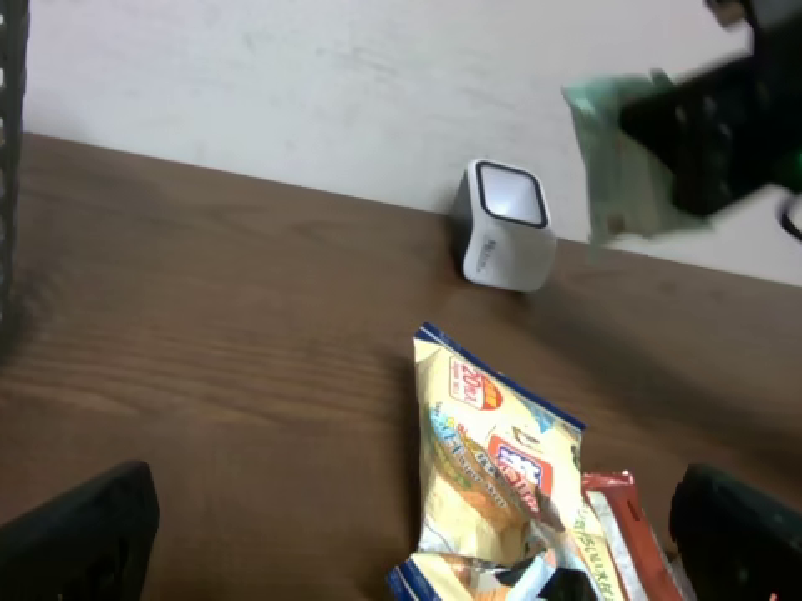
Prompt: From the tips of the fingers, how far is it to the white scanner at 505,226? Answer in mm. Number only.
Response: 422

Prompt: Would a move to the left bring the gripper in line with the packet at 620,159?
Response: No

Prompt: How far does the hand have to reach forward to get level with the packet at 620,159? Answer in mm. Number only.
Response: 283

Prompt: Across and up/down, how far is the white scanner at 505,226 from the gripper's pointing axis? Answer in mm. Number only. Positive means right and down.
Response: (85, 84)

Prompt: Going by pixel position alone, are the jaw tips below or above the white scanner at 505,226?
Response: Below

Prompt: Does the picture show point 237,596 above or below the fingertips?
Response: Below

